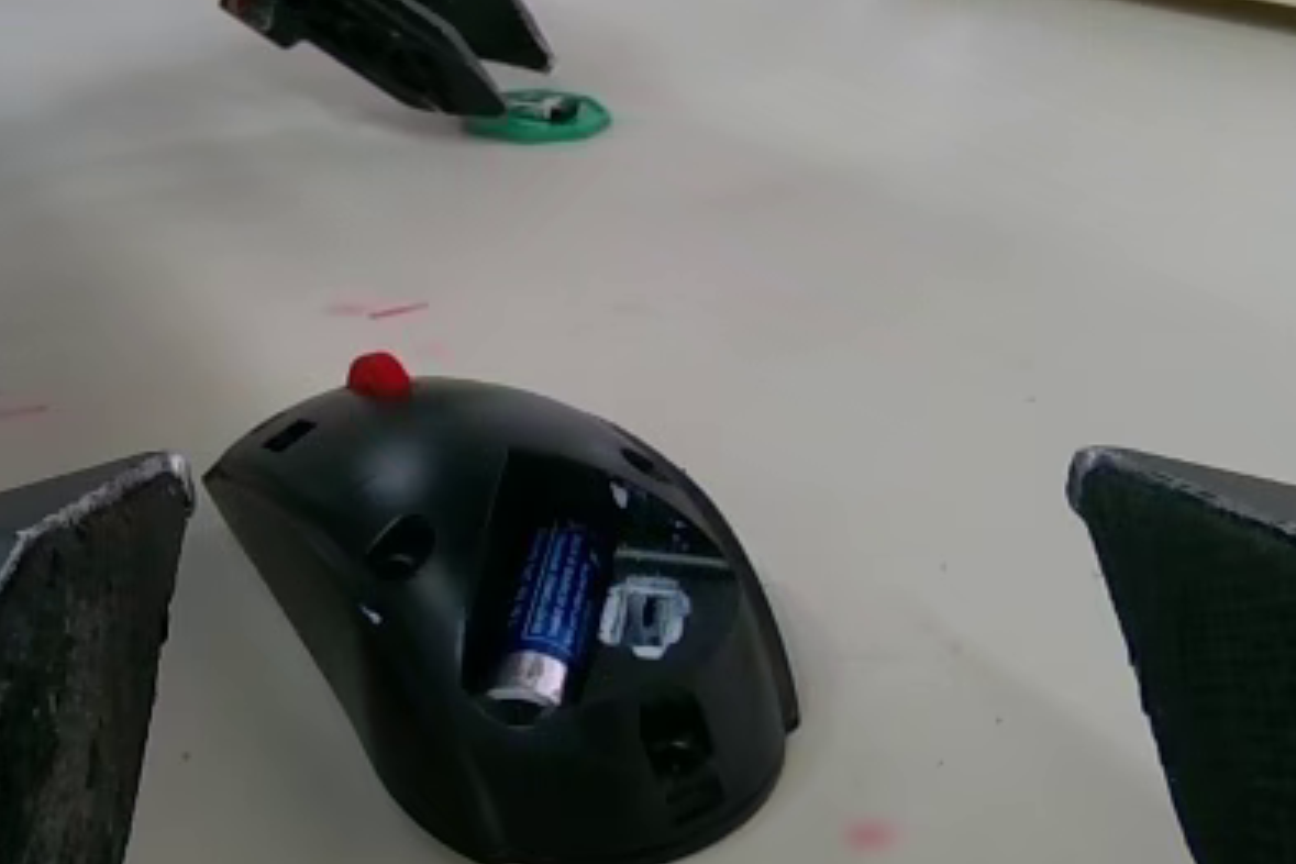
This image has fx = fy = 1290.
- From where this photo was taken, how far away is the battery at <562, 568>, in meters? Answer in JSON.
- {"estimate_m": 0.178}
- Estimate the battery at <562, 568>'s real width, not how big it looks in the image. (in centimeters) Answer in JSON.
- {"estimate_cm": 1.1}
